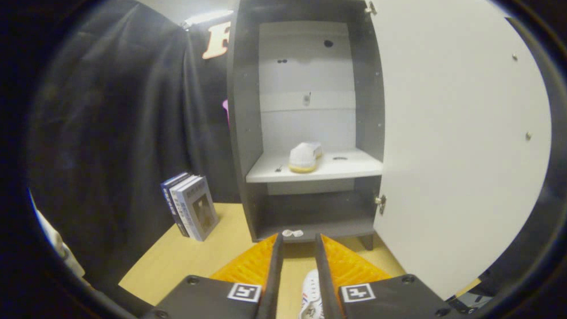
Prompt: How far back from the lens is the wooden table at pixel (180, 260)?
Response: 19.7 in

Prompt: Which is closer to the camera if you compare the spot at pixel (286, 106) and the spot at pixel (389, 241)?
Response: the spot at pixel (389, 241)

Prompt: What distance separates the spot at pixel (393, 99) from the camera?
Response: 12.9 in

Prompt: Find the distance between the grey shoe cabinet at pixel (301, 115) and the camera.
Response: 26.0 in

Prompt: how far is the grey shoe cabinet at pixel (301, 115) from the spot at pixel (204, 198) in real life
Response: 20.4 in

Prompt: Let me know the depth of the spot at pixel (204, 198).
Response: 26.8 in

